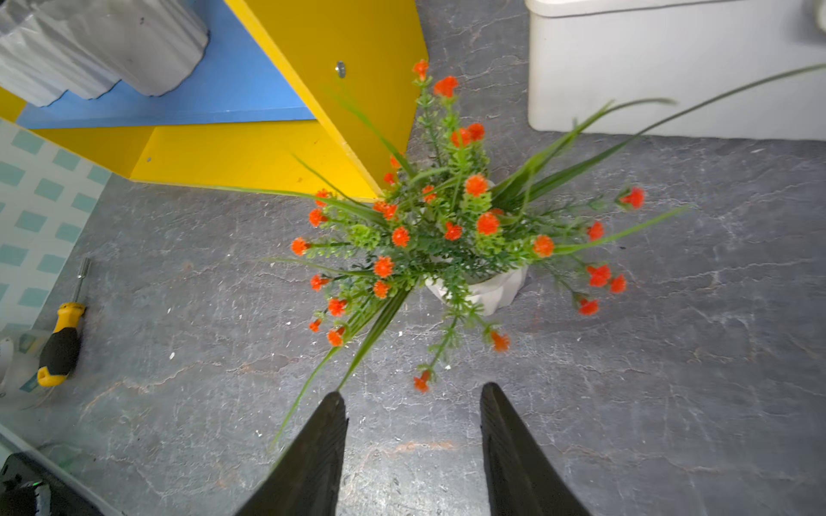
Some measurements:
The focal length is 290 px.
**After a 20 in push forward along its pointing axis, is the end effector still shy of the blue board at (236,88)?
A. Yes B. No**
B. No

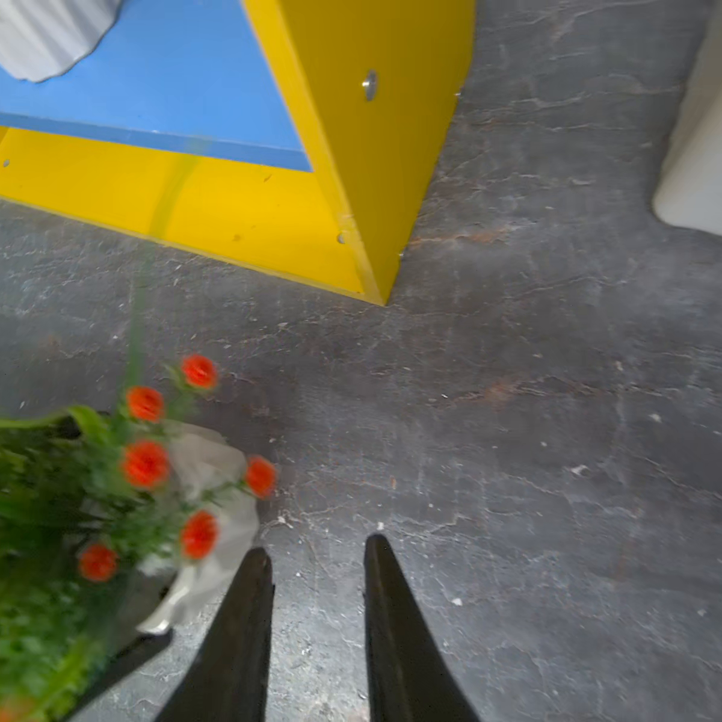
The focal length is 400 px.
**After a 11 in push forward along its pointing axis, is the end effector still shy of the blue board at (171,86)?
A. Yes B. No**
B. No

